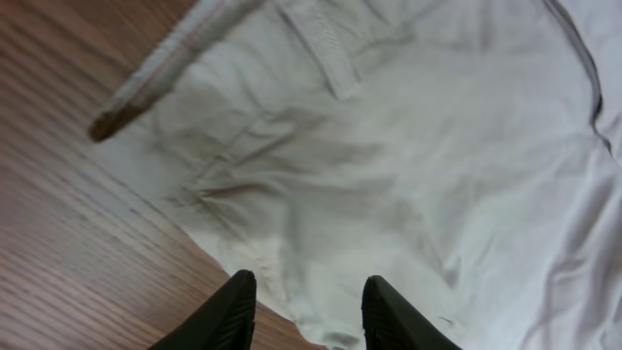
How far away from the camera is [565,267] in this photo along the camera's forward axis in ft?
0.832

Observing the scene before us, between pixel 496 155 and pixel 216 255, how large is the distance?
186 millimetres

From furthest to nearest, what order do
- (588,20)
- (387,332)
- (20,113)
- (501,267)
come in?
(501,267)
(588,20)
(20,113)
(387,332)

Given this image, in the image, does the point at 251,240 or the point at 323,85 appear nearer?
the point at 323,85

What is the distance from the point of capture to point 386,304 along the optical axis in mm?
71

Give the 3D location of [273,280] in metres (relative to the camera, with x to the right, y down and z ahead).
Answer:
(-0.025, 0.068, 0.207)

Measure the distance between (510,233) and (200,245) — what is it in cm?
21.5

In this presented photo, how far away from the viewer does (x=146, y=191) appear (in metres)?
0.169

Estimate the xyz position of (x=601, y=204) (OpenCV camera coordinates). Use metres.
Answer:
(0.216, 0.021, 0.233)

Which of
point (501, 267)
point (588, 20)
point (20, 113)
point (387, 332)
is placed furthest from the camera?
point (501, 267)

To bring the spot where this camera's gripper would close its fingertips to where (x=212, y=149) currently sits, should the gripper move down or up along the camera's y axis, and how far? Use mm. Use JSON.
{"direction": "up", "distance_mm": 48}

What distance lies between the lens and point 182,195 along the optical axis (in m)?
0.174

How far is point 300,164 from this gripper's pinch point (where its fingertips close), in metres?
0.093

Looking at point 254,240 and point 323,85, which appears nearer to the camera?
point 323,85

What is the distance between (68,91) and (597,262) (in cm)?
38.3

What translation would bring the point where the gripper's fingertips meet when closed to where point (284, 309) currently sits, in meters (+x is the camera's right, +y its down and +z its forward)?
(-0.018, 0.058, 0.120)

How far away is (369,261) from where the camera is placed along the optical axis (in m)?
0.214

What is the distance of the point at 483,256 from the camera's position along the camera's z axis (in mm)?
231

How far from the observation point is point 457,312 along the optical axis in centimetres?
24.7

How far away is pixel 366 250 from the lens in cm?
21.0

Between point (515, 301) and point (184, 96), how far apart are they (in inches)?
11.43

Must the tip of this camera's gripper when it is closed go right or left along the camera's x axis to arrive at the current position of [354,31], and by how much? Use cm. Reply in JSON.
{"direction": "right", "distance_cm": 2.2}

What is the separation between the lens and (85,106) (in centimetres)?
14.8

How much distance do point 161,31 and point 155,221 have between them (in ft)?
0.326

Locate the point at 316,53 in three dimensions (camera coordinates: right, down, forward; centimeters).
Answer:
(0.2, -6.1, 15.8)

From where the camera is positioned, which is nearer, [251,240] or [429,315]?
[251,240]

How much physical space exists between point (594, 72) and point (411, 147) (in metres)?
0.121
